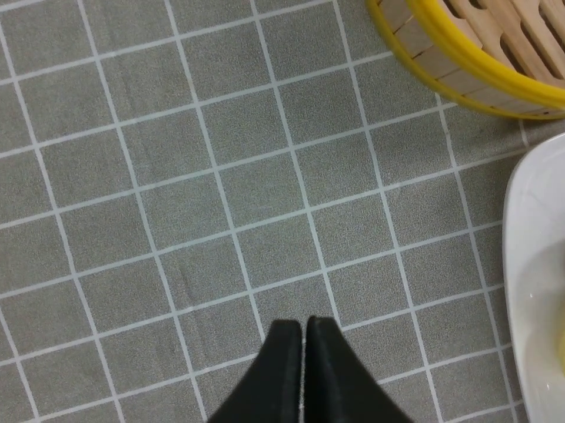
Input: I need the actual distance from the spot at x=199, y=393 to the spot at x=17, y=398, not the on-screen one. Measure in mm. No need to be exact.
Output: 109 mm
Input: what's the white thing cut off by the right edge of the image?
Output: It's a white plate or shallow dish, only partly in view.
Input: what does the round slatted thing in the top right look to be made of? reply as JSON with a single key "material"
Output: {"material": "bamboo or wood"}
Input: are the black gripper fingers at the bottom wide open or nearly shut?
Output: They're nearly shut, with just a thin gap between them.
Input: The plate at x=525, y=235 is how far from the camera? Measure in mm. No need to be exact.
Output: 330 mm
Input: I'd like the distance from the camera to the spot at x=399, y=251. Measure in mm. No need to be exact.
Output: 333 mm
